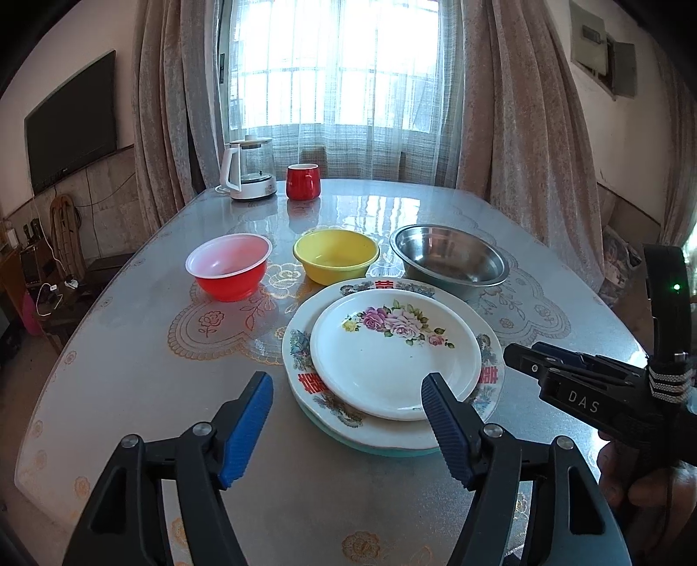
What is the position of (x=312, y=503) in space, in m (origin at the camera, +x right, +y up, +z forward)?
(-0.024, -0.143, 0.152)

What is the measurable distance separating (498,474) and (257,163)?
2.547ft

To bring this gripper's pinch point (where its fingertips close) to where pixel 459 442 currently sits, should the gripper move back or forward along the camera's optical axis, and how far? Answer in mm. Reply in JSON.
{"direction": "back", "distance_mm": 60}

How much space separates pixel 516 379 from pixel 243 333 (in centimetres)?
30.7

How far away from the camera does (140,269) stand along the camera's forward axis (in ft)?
1.248

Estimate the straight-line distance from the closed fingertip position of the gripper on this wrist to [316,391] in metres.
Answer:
0.071

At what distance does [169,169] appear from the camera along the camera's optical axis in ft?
2.859

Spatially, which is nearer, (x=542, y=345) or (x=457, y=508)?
(x=457, y=508)

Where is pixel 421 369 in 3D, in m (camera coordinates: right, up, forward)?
(0.069, -0.060, 0.234)

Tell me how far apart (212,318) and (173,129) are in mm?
962

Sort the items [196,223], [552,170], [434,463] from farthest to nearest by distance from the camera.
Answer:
[552,170] > [196,223] > [434,463]

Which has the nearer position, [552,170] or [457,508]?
[457,508]

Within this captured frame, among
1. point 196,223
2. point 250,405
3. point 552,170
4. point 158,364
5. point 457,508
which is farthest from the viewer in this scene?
point 552,170

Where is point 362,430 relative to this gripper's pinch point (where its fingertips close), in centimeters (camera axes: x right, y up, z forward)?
(1.1, -5.0, 3.6)

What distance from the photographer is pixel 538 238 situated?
90.9cm

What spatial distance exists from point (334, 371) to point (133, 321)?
289 millimetres

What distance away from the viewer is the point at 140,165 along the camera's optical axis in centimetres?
83.9

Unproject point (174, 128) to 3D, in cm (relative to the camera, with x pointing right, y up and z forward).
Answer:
(-66.9, 68.5, 71.5)

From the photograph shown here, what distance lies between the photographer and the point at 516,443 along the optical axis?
6.2 cm

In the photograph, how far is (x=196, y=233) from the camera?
1.622 feet

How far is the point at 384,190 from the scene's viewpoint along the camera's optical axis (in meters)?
0.765

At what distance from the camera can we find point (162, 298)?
32.0 centimetres

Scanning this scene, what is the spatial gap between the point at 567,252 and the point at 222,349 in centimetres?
144.8

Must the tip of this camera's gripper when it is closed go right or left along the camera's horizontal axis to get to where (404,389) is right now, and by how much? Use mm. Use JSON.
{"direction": "right", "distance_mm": 50}

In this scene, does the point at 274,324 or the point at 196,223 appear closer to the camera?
the point at 274,324

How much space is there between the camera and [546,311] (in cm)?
33.7

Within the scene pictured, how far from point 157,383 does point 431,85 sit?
1.346 metres
